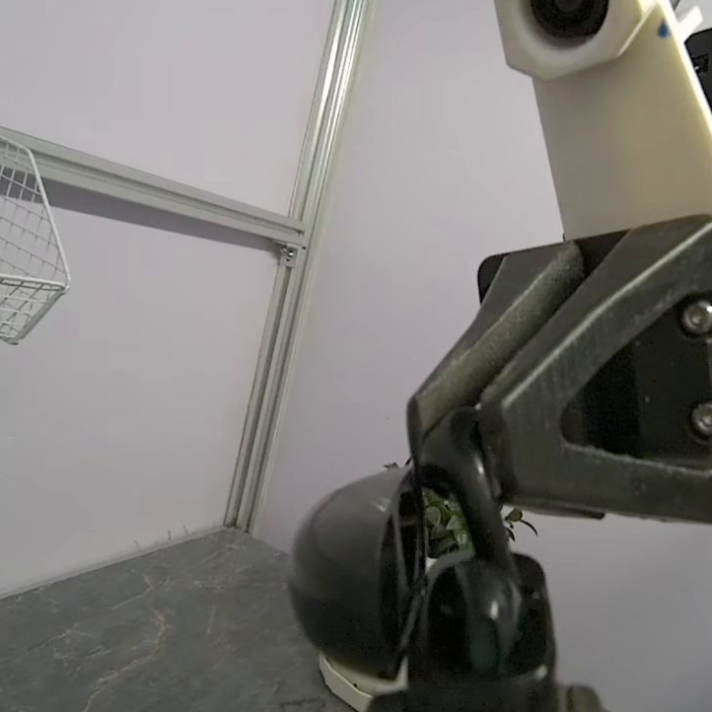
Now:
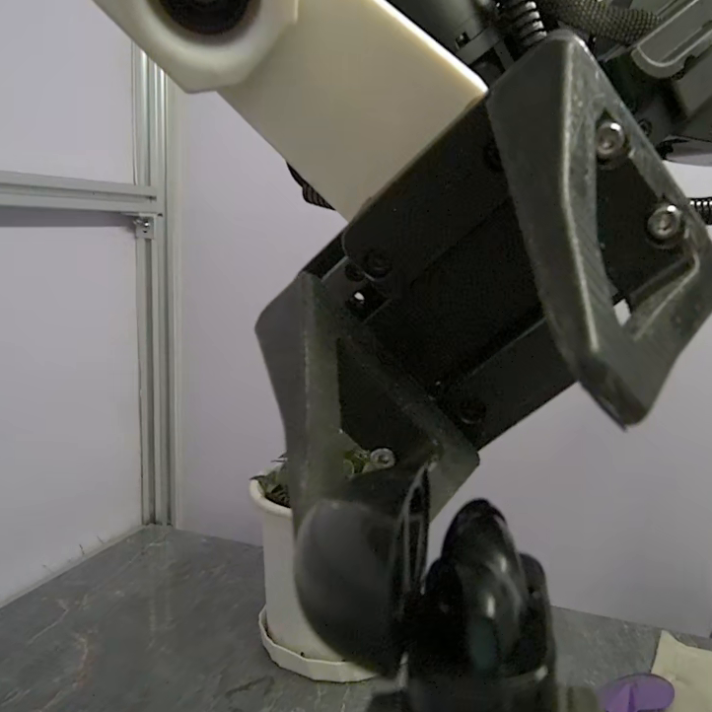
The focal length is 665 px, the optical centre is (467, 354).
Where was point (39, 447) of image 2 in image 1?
[158, 431]
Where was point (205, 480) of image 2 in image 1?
[287, 497]
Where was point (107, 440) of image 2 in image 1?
[213, 439]
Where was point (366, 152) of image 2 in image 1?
moved
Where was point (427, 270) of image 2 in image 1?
moved
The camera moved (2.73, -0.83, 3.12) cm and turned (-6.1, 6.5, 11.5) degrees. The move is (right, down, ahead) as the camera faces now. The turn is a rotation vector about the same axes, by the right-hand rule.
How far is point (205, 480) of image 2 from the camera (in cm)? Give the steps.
Same point in image 1: (287, 497)
Lens distortion: small, but non-square pixels can throw off triangulation
Depth by eye ≈ 89.3 cm
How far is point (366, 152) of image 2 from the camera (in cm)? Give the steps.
Same point in image 1: it moved, so can't triangulate
Depth by eye ≈ 16.7 cm
